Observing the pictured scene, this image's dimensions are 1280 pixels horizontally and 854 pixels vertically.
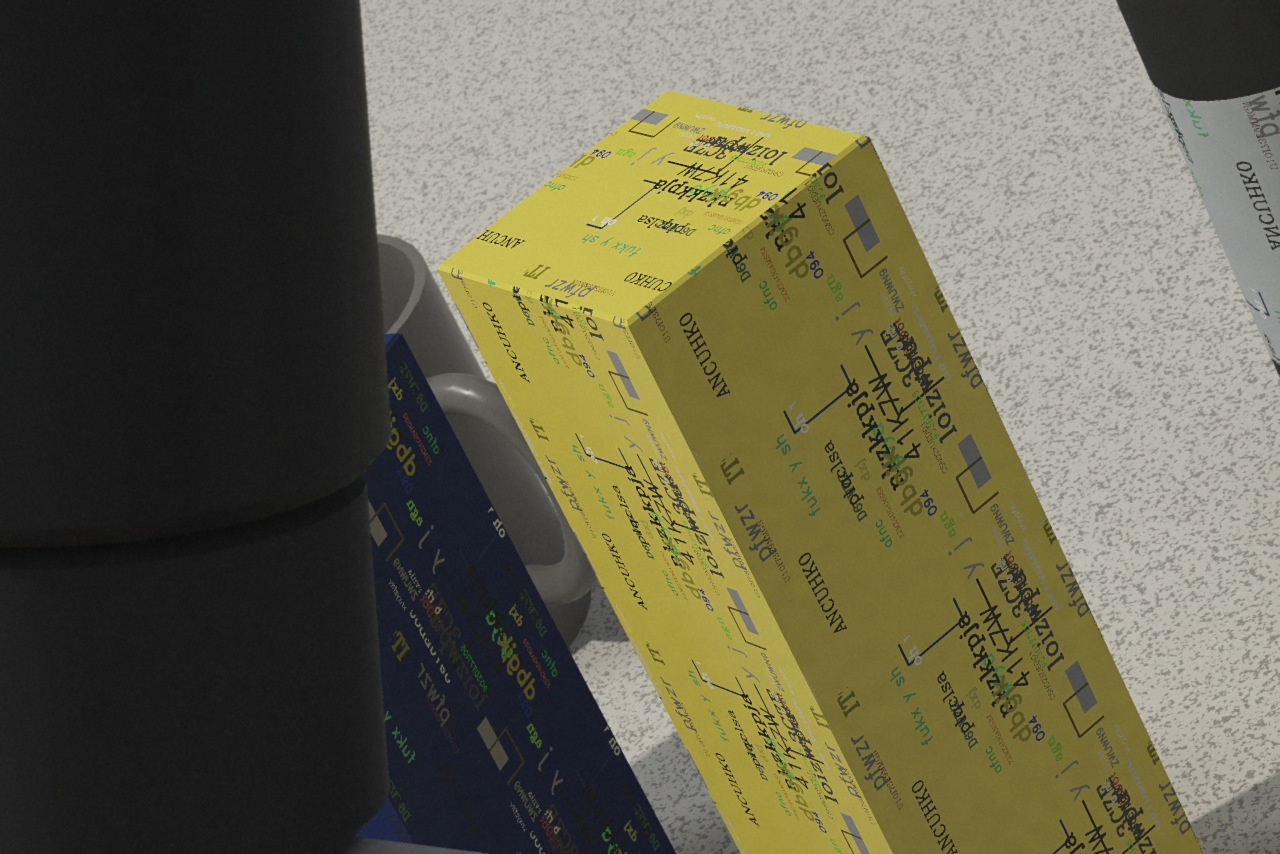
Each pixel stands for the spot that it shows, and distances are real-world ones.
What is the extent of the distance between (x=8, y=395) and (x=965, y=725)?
16.05 inches

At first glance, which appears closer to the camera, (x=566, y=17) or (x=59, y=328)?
(x=59, y=328)

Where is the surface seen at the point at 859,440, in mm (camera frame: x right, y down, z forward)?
(41, 3, 972)

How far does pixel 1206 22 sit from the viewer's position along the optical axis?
1.112 m

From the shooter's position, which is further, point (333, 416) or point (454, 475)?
point (454, 475)

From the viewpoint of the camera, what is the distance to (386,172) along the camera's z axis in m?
1.567

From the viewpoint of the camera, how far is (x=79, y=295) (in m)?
0.617

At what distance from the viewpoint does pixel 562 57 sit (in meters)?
1.583

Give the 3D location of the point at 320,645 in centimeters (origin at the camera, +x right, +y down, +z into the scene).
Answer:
(-4.0, 2.7, 64.6)

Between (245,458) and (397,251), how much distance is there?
65.2 centimetres

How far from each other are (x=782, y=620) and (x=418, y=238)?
0.564m

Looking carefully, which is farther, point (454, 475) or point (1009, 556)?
point (454, 475)

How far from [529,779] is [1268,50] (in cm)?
22.2

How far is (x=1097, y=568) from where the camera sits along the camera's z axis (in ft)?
3.976

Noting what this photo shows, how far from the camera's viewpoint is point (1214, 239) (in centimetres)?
131.8

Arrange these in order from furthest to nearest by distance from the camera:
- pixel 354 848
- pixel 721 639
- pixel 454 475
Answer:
pixel 454 475 → pixel 721 639 → pixel 354 848

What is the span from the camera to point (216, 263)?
2.038 feet

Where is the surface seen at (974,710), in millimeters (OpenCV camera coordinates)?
(64, 55, 999)

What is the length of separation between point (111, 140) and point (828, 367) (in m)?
0.365

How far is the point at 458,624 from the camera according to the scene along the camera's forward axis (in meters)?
1.085

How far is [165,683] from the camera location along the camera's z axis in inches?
24.94

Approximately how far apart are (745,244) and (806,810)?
128 millimetres

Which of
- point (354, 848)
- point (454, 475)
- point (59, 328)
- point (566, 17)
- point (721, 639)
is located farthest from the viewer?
point (566, 17)
